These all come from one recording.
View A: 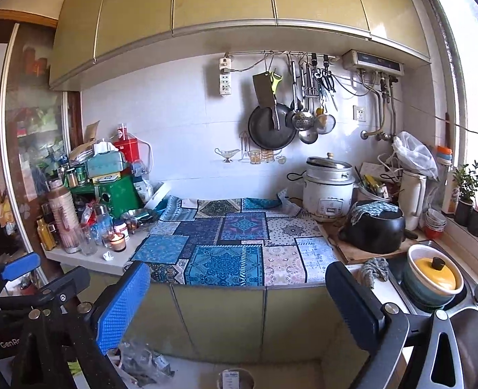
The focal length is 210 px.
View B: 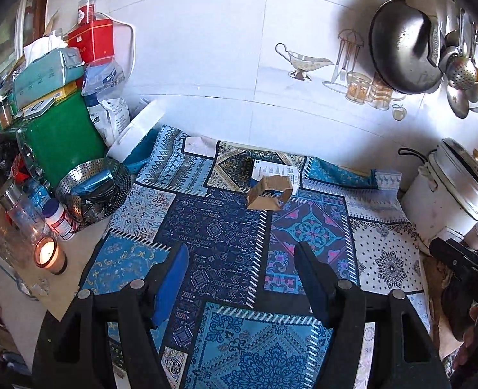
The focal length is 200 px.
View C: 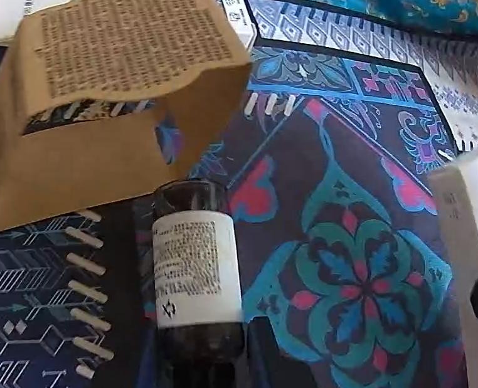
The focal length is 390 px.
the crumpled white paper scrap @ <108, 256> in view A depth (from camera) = 64 centimeters
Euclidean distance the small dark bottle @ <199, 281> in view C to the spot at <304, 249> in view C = 5 centimeters
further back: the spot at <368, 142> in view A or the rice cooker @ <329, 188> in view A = the spot at <368, 142> in view A
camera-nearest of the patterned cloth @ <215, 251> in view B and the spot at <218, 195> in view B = the patterned cloth @ <215, 251> in view B
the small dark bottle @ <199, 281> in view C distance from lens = 10 centimeters
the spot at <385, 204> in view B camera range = 40 centimeters
